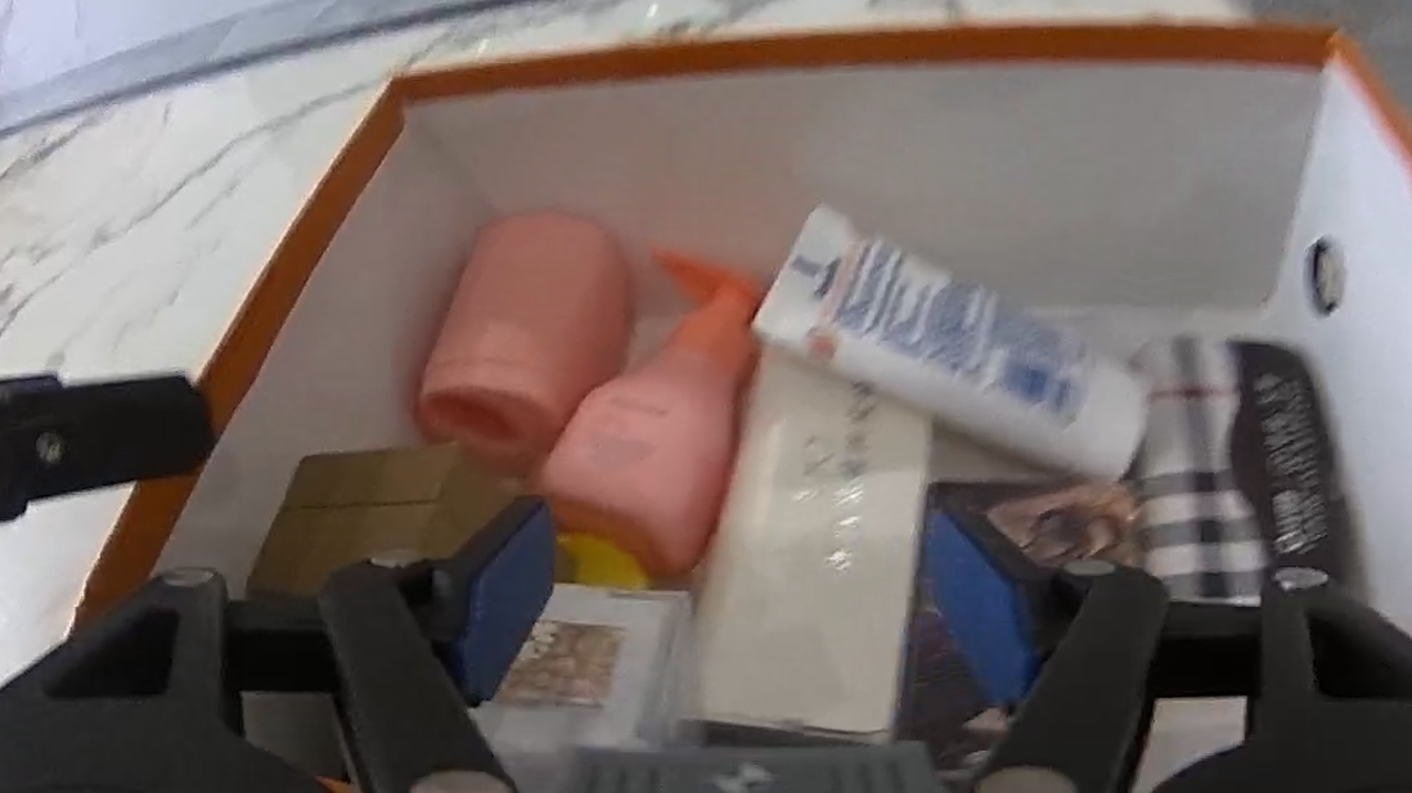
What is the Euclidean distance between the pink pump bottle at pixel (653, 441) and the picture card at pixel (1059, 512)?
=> roughly 11.3 centimeters
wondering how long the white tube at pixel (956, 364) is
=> roughly 11.5 centimeters
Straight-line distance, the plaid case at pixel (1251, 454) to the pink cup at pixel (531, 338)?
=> roughly 21.8 centimeters
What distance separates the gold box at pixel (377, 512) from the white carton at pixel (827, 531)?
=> roughly 11.5 centimeters
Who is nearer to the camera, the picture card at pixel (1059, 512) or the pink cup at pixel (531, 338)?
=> the picture card
